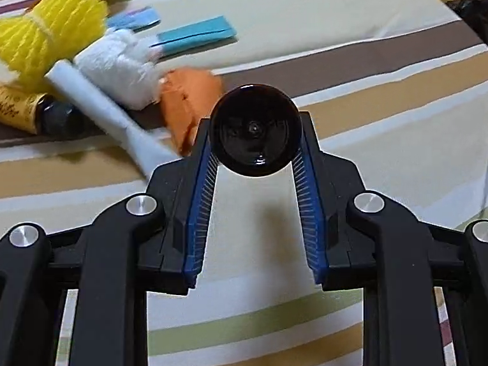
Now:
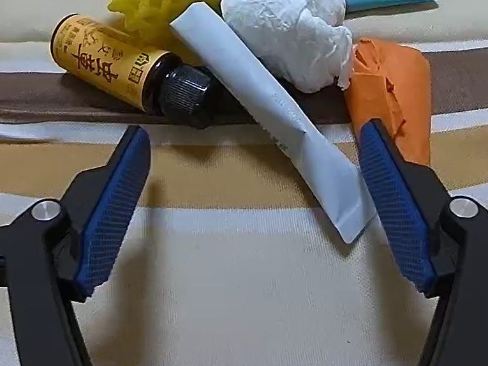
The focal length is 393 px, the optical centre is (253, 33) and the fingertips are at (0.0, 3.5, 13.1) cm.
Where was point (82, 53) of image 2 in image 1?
out of view
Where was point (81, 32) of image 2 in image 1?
out of view
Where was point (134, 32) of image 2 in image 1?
[24, 84]
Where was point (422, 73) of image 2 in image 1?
[214, 87]
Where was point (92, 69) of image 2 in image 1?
[2, 111]
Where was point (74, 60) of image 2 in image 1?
out of view
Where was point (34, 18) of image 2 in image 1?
out of view
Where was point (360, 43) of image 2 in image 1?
[169, 73]
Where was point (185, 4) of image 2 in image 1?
[52, 62]
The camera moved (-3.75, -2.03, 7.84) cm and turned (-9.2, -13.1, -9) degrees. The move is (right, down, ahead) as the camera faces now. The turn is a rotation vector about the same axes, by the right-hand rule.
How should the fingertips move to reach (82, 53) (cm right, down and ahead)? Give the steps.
In image 1: out of view, so can't triangulate
Depth by eye ≈ 13.7 cm
Right of the camera ≈ -6.4 cm
Down from the camera ≈ 0.8 cm
Offset = (right, down, depth) - fingertips = (-6.4, 0.8, 13.7) - (0.0, 3.5, 13.1) = (-6.4, -2.7, 0.6) cm
If I closed now, would that point be between the fingertips? no
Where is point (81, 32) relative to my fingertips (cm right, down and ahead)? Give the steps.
In image 1: out of view, so can't triangulate
Depth by eye ≈ 14.0 cm
Right of the camera ≈ -6.6 cm
Down from the camera ≈ 0.0 cm
Offset = (right, down, depth) - fingertips = (-6.6, 0.0, 14.0) - (0.0, 3.5, 13.1) = (-6.6, -3.5, 0.9) cm
If I closed now, would that point be between the fingertips? no
